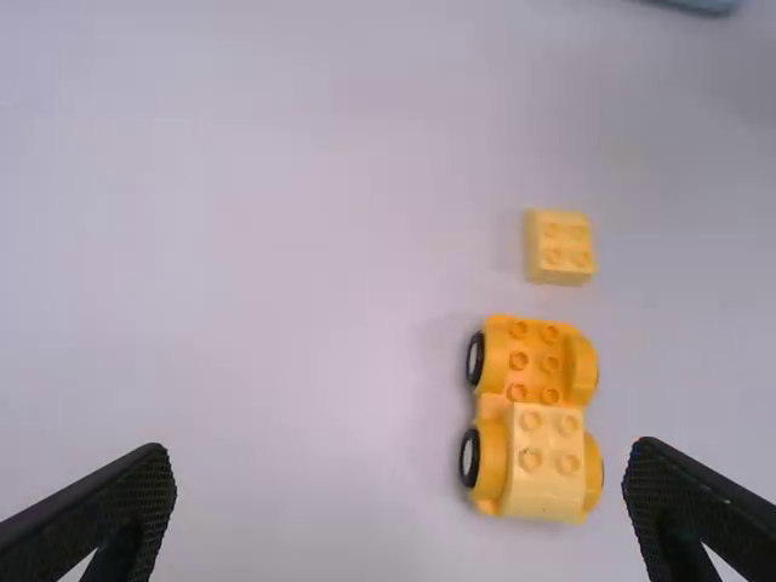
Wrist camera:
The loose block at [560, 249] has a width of 0.04 meters.
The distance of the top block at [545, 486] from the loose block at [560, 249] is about 0.13 meters.
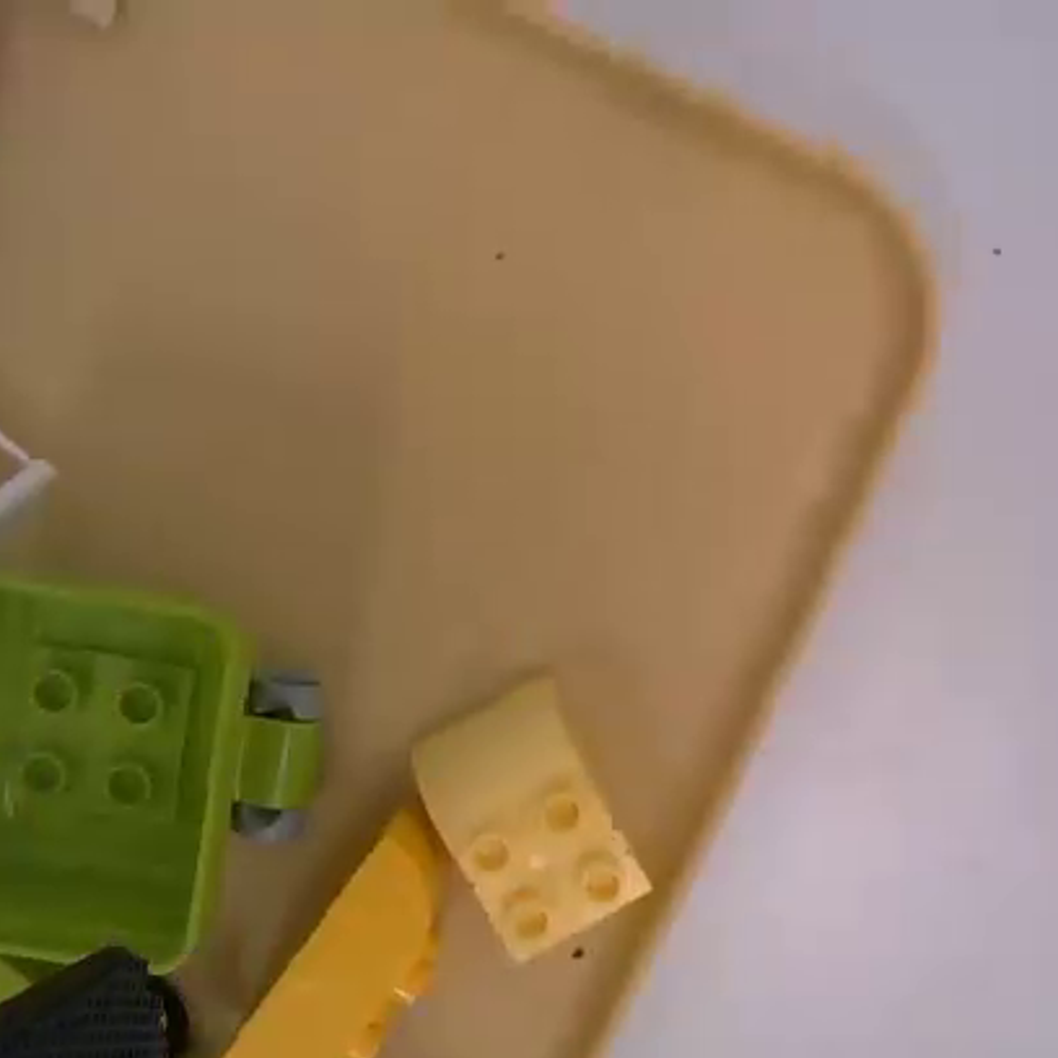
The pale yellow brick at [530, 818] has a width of 0.03 meters.
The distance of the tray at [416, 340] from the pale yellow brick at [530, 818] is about 0.10 meters.
